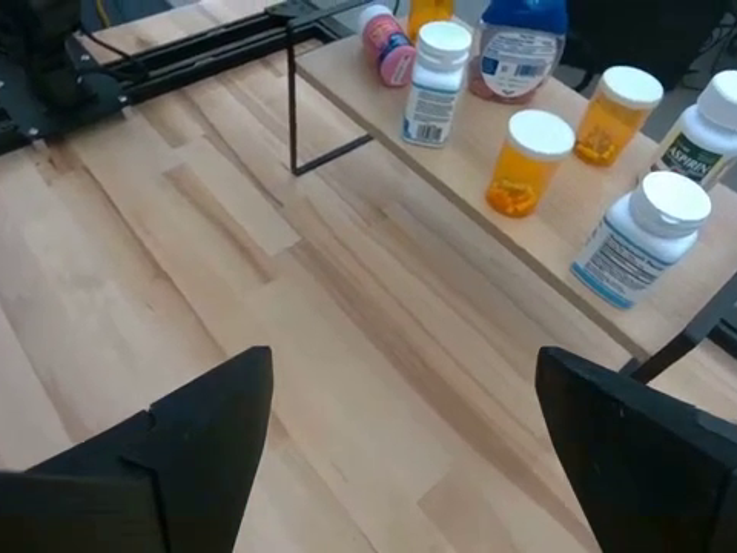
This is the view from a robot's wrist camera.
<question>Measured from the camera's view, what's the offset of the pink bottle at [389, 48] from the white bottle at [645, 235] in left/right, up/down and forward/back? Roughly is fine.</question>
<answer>Left by 6 inches / up by 7 inches / forward by 6 inches.</answer>
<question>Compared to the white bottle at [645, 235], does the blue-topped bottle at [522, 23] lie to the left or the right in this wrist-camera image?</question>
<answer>Left.</answer>
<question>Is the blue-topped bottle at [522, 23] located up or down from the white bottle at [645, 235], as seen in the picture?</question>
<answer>Up.</answer>
